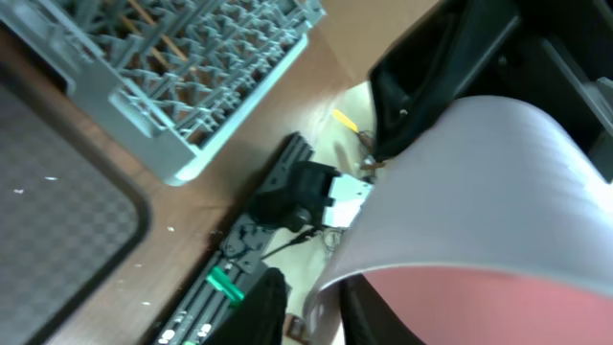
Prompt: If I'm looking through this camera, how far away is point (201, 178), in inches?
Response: It's 18.6 in away.

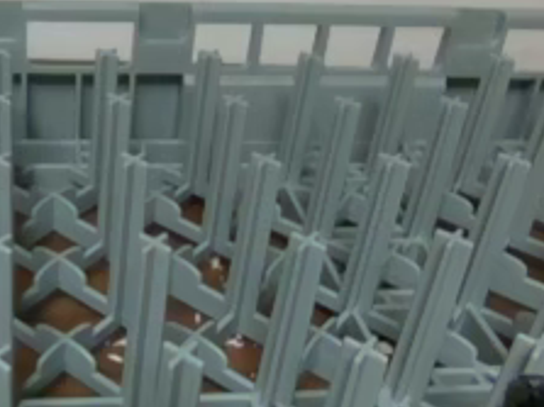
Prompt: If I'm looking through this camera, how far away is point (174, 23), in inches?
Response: It's 17.1 in away.

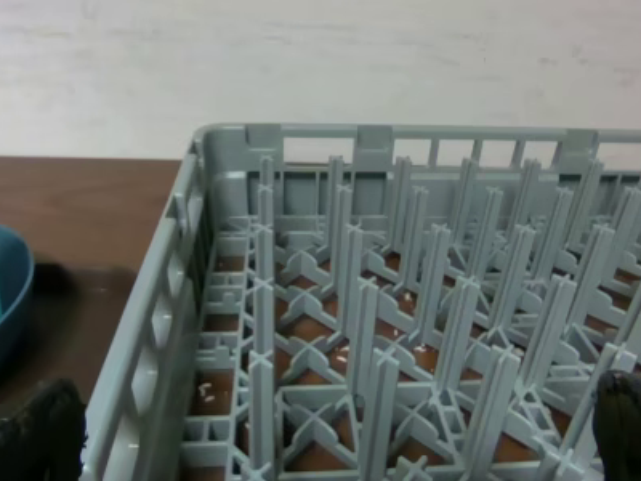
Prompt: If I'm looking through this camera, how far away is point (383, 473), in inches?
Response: It's 10.0 in away.

